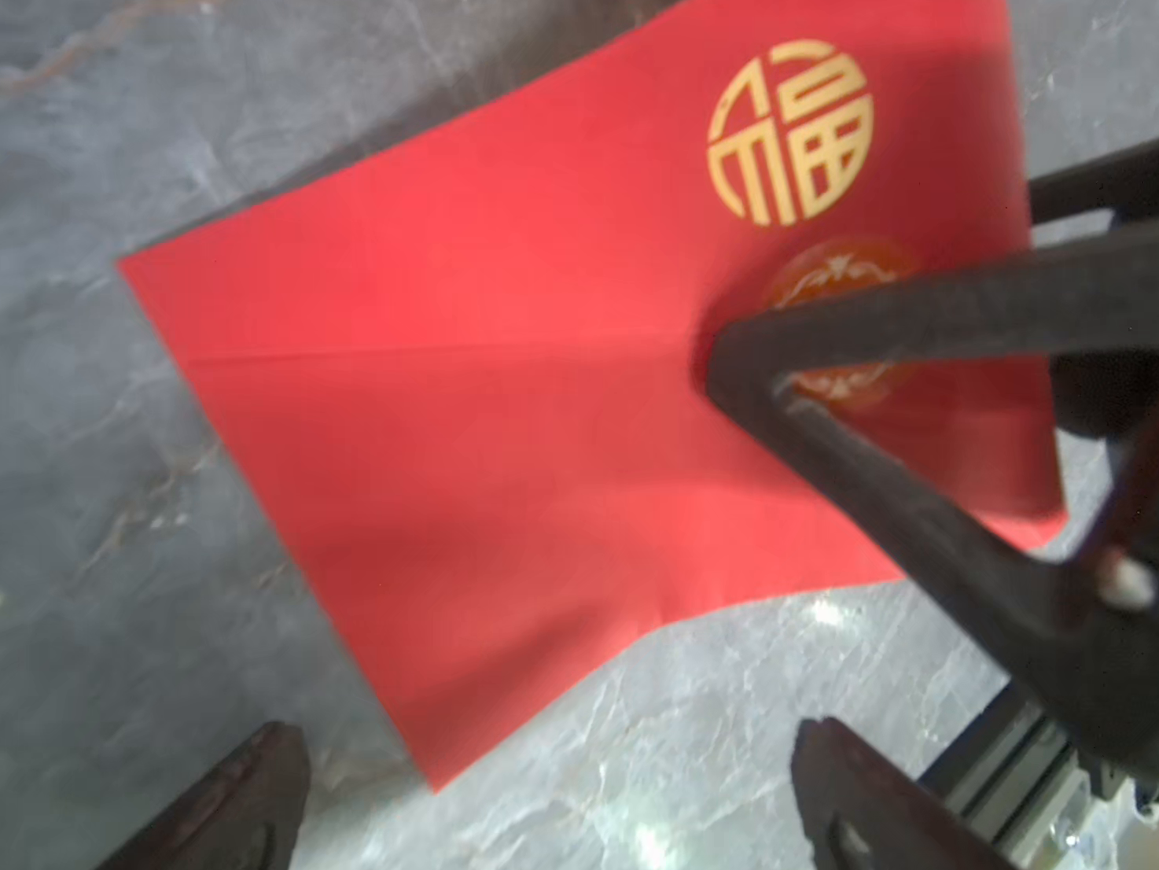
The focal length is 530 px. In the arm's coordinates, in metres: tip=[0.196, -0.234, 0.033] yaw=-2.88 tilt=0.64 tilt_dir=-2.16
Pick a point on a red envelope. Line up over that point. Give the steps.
Red envelope: pixel (491, 415)
Going straight down, the gripper lands at: (494, 680)
Offset right in the image: about -0.001 m
Offset up in the image: about 0.054 m
Image right, in the arm's axes = (cos(yaw), sin(yaw)) = (cos(-2.88), sin(-2.88)) = (-0.966, -0.259)
Image up, in the arm's axes = (-sin(yaw), cos(yaw)) = (0.259, -0.966)
Move = offset right * image right + offset up * image up = -0.001 * (-0.966, -0.259) + 0.054 * (0.259, -0.966) = (0.015, -0.052) m
Goal = tip + move = (0.196, -0.234) + (0.015, -0.052) = (0.211, -0.286) m
Length of the move = sqrt(0.015^2 + (-0.052)^2) = 0.054 m
Lined up to begin with (within 0.02 m)? 0.054 >= 0.02, so no
